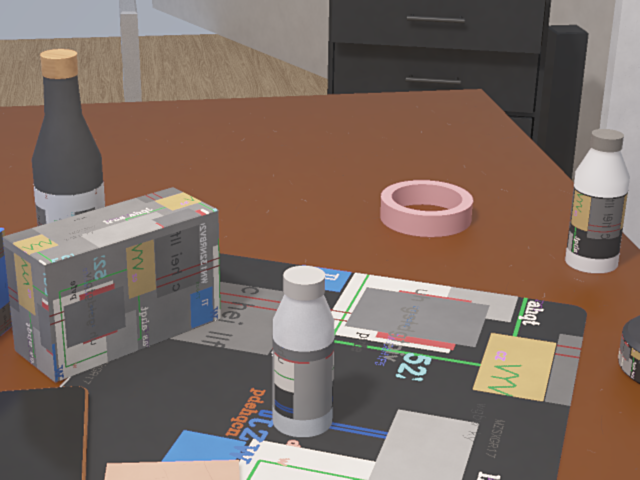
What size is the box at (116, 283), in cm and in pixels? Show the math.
True size ≈ 18.0 cm
Opposite edges: (11, 314), (218, 254)
Size in the image = √((218 − 11)² + (314 − 254)²) = 216 px
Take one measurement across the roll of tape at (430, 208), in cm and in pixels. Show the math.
True size ≈ 9.4 cm
Opposite edges: (381, 206), (471, 211)
Size in the image = √((471 − 381)² + (211 − 206)²) = 90 px
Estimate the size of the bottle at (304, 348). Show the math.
True size ≈ 13.0 cm
Opposite edges: (304, 266), (304, 436)
Size in the image = 436 − 266 = 170 px
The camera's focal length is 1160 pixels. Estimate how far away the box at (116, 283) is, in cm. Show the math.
Depth = focal length × true size / size in the image = 1160 × 18.0 / 216 = 96.7 cm
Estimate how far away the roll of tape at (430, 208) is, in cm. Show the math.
Depth = focal length × true size / size in the image = 1160 × 9.4 / 90 = 121.2 cm
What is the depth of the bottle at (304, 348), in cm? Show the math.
Depth = focal length × true size / size in the image = 1160 × 13.0 / 170 = 88.7 cm
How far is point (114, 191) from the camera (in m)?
1.30
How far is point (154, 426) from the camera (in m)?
0.88
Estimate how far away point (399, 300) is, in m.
1.07
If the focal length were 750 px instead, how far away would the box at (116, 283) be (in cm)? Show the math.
Depth = focal length × true size / size in the image = 750 × 18.0 / 216 = 62.5 cm
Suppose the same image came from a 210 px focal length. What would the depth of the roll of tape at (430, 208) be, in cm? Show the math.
Depth = focal length × true size / size in the image = 210 × 9.4 / 90 = 21.9 cm
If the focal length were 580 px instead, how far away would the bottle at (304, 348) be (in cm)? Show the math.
Depth = focal length × true size / size in the image = 580 × 13.0 / 170 = 44.4 cm
